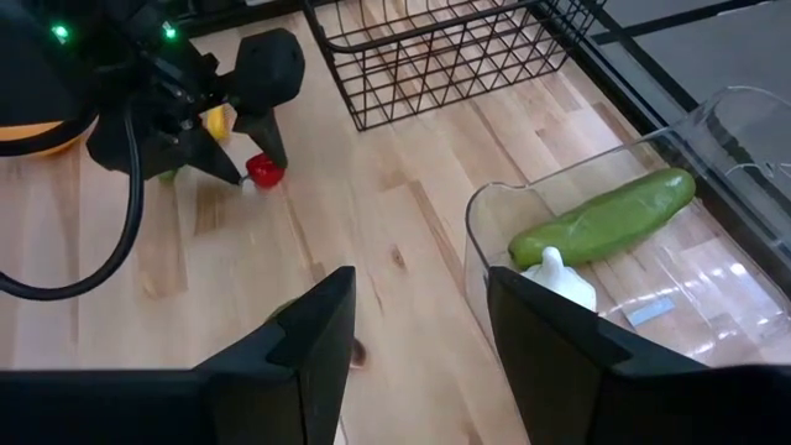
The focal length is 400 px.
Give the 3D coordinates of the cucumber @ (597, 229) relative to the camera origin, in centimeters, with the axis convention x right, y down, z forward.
(15.3, 0.6, 30.0)

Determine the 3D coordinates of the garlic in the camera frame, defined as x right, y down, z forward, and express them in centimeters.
(10.4, 3.5, 26.6)

